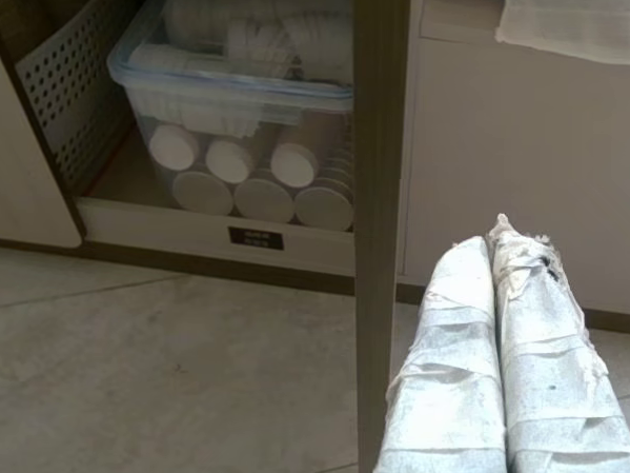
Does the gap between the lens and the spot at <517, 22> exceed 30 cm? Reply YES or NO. YES
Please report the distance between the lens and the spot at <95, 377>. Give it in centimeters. 89.1
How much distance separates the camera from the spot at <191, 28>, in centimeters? 92.5
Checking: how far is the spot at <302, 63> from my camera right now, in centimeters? 87.1
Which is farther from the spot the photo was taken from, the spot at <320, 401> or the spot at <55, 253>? spot at <55, 253>
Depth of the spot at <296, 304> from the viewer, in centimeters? 95.3
